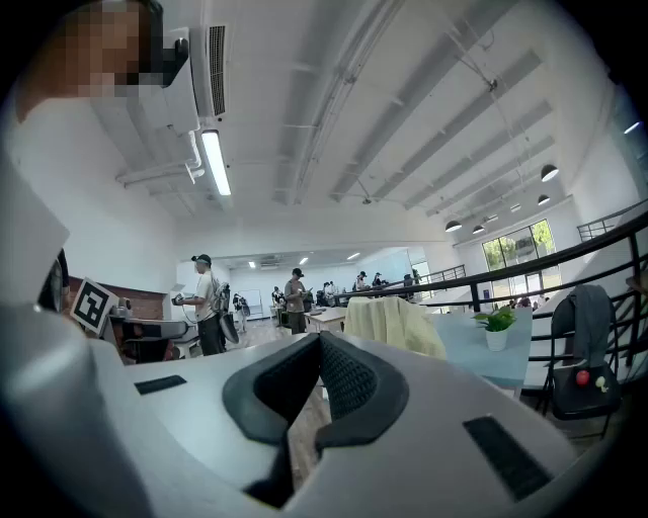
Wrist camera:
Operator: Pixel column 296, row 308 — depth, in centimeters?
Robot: 293.9 cm
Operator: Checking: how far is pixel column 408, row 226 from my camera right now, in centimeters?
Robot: 504.7 cm
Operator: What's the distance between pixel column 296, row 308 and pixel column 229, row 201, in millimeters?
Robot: 2729 mm
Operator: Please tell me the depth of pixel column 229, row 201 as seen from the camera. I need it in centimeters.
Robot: 300.4 cm
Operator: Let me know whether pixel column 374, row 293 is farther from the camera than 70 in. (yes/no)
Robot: yes
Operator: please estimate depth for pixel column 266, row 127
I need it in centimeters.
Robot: 180.0 cm
